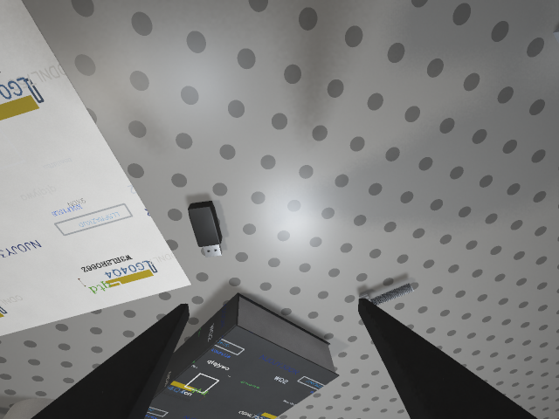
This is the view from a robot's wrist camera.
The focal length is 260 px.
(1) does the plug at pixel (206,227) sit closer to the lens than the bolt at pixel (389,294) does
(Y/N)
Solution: Y
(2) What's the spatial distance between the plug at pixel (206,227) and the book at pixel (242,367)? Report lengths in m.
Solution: about 0.132 m
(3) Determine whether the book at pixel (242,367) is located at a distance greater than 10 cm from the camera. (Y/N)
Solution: Y
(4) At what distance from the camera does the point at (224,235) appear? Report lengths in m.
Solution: about 0.197 m
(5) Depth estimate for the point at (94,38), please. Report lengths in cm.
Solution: about 13.4 cm
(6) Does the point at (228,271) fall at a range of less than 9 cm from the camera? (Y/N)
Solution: N
